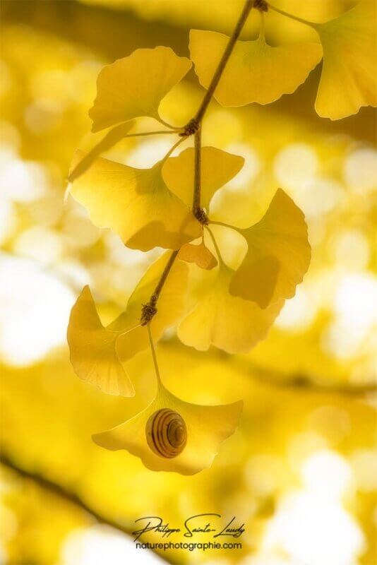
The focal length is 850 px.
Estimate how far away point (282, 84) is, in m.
0.35
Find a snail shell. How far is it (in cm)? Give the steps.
Location: (166, 433)
Opposite edges: (162, 408), (170, 458)
Apparent size = sqrt((170 - 162)^2 + (458 - 408)^2) = 51 px
Physical size ≈ 2.0 cm
Depth = focal length * physical size / apparent size = 850 * 2.0 / 51 = 33.3 cm
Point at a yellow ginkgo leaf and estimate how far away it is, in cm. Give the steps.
Location: (174, 433)
Opposite edges: (95, 442), (236, 425)
Apparent size = sqrt((236 - 95)^2 + (442 - 425)^2) = 142 px
Physical size ≈ 5.9 cm
Depth = focal length * physical size / apparent size = 850 * 5.9 / 142 = 35.3 cm
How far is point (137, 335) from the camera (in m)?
0.38
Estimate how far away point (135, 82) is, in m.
0.34
